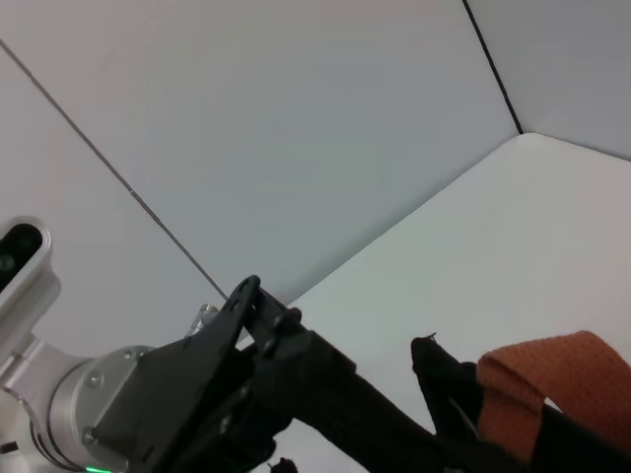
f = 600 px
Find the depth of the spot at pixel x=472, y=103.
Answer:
About 70.6 cm.
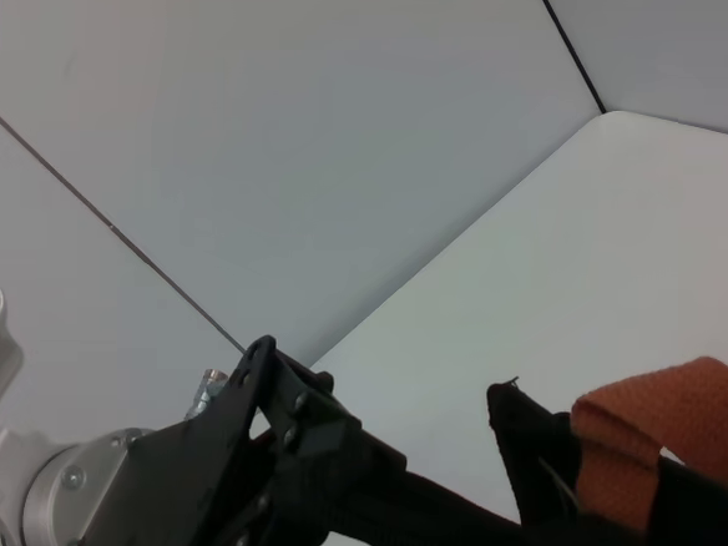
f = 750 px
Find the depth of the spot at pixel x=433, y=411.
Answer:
About 55.2 cm.
